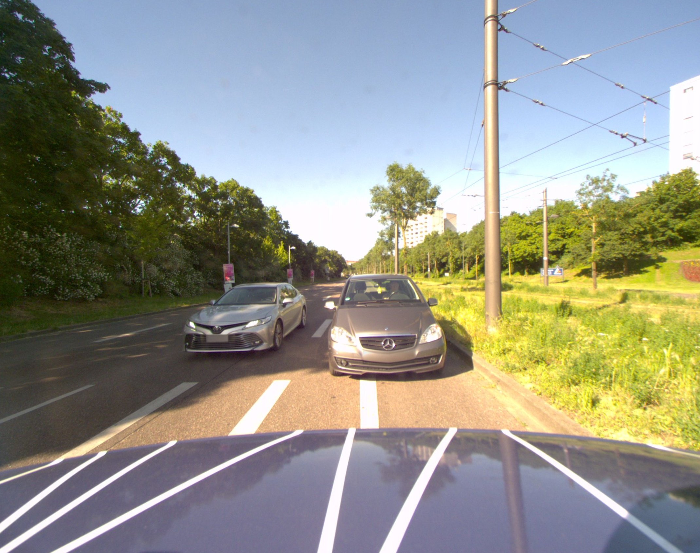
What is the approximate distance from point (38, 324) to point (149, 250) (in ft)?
28.7

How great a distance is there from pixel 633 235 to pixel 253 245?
136 feet

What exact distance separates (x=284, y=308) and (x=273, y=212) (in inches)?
2060

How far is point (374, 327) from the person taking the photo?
4.44 meters

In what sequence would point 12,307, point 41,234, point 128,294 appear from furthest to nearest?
1. point 128,294
2. point 41,234
3. point 12,307

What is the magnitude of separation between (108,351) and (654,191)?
5292 centimetres

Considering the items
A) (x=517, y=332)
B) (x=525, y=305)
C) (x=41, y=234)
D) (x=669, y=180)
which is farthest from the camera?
(x=669, y=180)

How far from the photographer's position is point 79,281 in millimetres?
14591

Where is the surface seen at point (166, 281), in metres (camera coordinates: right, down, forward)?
(-12.31, 0.37, 20.13)

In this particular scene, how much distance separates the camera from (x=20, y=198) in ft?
31.9

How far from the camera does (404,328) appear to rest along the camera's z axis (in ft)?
14.4

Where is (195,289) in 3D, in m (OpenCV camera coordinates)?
(-11.75, 1.00, 22.77)

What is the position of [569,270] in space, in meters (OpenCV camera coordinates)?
(32.16, -0.83, 43.50)

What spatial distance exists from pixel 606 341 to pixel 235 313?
24.5ft

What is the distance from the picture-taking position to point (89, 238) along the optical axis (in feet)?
59.4

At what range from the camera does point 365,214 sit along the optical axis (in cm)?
2077

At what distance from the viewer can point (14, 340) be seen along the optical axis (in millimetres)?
8911

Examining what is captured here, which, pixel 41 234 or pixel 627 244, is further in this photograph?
pixel 627 244

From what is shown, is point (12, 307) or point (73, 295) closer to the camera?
point (12, 307)

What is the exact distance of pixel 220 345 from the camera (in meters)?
5.55

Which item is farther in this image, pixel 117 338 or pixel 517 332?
pixel 117 338

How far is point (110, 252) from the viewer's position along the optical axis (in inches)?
767

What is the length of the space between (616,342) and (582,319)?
14.2 feet
